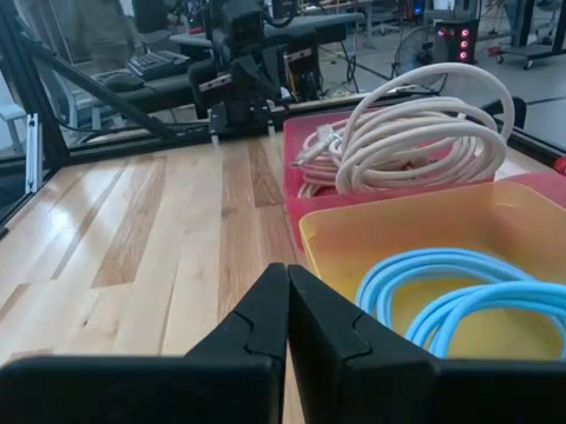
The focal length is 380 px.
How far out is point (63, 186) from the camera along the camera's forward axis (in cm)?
62.2

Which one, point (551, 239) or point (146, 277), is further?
point (146, 277)

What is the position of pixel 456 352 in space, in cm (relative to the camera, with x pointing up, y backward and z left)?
(-9.6, -26.9, -11.7)

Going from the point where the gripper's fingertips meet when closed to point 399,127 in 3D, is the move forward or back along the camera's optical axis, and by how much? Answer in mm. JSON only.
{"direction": "forward", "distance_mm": 198}

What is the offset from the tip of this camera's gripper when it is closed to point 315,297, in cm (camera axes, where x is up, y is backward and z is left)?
(0.1, 2.8, -0.6)

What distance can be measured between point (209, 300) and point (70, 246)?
0.226 meters

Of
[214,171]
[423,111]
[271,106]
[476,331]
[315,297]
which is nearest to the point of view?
[315,297]

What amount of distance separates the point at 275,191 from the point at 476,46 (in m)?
5.473

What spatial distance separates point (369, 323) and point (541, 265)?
1.019 feet

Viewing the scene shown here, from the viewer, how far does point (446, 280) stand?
1.062 feet

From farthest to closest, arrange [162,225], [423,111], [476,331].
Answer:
[162,225], [423,111], [476,331]

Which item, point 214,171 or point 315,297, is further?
point 214,171

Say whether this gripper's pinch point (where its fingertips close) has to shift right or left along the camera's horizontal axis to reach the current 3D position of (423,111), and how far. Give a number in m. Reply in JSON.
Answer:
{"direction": "right", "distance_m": 0.109}

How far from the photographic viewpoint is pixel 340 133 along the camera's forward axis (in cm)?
42.2

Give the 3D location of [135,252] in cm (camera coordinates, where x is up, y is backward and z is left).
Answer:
(-4.6, -42.0, 16.8)

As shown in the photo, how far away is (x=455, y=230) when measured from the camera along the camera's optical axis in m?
0.344

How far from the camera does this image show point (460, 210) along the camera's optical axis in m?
0.337

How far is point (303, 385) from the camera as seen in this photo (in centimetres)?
8.4

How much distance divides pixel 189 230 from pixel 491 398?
0.436 metres

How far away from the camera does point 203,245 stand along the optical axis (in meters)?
0.421

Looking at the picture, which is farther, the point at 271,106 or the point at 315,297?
the point at 271,106

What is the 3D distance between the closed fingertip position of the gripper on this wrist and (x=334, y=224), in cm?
22.0

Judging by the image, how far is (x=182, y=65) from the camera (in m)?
1.085

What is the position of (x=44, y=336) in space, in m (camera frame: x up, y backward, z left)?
(-0.110, -0.318, 0.211)

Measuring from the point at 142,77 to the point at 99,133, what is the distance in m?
0.285

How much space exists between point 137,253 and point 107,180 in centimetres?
26.0

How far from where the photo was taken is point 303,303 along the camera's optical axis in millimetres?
81
